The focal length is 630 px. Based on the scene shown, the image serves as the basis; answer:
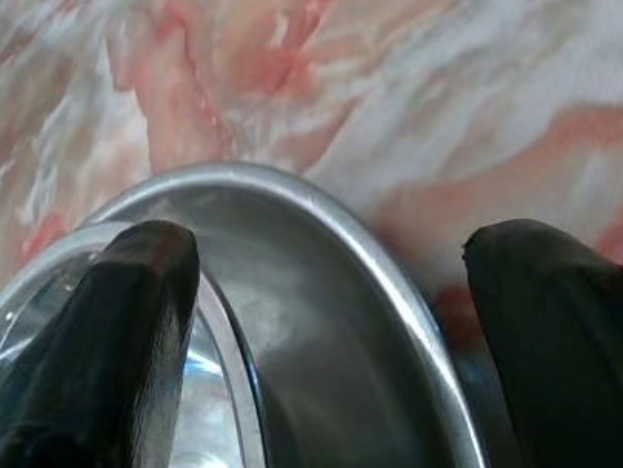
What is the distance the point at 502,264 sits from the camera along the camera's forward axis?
0.093 m

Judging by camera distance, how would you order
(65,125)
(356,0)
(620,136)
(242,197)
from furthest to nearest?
1. (65,125)
2. (356,0)
3. (242,197)
4. (620,136)

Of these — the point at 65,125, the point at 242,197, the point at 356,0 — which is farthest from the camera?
the point at 65,125

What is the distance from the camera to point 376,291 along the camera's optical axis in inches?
5.15

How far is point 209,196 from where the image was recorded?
6.37 inches

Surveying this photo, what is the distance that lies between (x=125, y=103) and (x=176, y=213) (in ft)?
0.422

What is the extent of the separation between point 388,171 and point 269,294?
46 mm

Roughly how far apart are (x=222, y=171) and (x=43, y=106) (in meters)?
0.241

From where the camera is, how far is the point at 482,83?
0.154 m

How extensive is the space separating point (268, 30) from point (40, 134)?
18.1 centimetres

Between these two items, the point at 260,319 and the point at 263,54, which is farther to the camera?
the point at 263,54

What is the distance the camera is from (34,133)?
0.344 meters

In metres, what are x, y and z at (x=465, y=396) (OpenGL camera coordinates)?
(0.028, -0.029, -0.114)

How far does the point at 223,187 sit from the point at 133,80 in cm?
14.8

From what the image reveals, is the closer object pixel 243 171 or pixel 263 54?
pixel 243 171

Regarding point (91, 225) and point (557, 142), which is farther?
point (91, 225)

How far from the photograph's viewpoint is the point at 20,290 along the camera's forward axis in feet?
0.567

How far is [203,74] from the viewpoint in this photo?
24.0 cm

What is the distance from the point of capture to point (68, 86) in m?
0.335

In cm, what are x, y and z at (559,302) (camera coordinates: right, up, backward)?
(2.9, -0.8, -7.5)

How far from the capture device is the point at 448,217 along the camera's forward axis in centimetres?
14.9

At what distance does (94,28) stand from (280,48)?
177 mm

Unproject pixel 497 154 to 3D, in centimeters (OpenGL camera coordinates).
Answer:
(4.3, 1.9, -14.6)
